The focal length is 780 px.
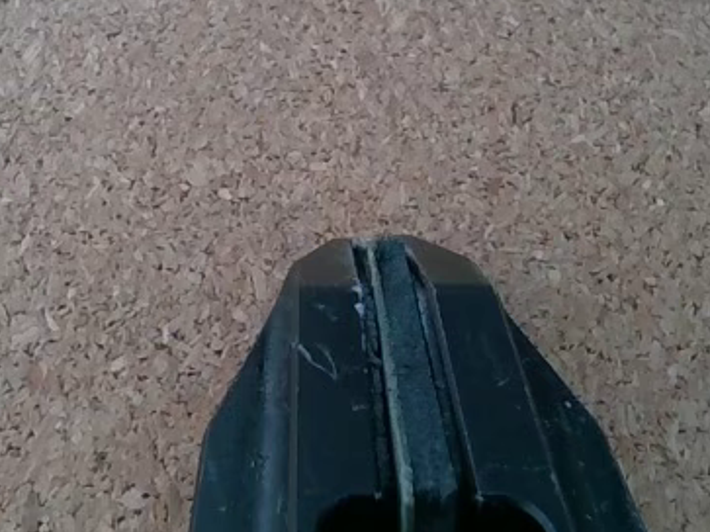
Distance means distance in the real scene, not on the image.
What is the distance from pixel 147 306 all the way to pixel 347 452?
54 millimetres

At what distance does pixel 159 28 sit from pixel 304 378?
0.084 metres

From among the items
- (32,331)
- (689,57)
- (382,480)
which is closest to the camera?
(382,480)

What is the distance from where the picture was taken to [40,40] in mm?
126

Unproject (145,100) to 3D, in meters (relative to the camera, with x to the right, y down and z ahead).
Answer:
(-0.034, -0.027, 0.121)

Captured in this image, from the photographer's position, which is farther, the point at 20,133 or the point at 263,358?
the point at 20,133

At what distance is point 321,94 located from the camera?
122mm

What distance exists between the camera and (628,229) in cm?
11.3

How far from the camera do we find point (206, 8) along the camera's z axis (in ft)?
0.426

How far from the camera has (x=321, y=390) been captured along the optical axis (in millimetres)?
66

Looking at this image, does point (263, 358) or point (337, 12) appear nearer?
point (263, 358)

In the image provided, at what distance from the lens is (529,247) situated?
4.40 inches

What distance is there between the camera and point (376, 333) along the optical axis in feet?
0.241

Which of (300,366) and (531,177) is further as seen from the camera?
(531,177)

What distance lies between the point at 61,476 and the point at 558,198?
0.078 m

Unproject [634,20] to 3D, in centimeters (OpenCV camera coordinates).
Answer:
(4.7, -4.1, 13.0)

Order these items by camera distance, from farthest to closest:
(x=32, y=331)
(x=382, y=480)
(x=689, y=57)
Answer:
(x=689, y=57) → (x=32, y=331) → (x=382, y=480)

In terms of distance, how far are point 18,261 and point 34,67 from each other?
0.118 feet

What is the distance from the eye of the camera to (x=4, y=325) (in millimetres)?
105

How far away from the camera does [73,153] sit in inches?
4.60

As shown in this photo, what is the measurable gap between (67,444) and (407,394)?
0.053 metres

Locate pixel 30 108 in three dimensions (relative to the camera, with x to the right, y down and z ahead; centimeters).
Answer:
(-5.3, -2.5, 12.0)

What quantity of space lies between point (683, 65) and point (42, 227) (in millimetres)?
104
